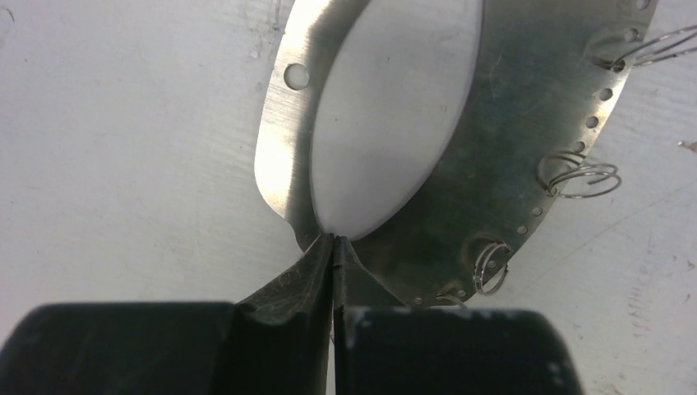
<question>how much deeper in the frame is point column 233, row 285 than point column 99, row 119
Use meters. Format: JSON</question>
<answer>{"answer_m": 0.027}</answer>
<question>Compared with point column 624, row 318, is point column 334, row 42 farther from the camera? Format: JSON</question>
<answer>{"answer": false}</answer>
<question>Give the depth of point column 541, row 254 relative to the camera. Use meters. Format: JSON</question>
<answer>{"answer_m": 0.152}</answer>
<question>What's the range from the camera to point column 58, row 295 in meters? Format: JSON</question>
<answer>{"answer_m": 0.177}</answer>
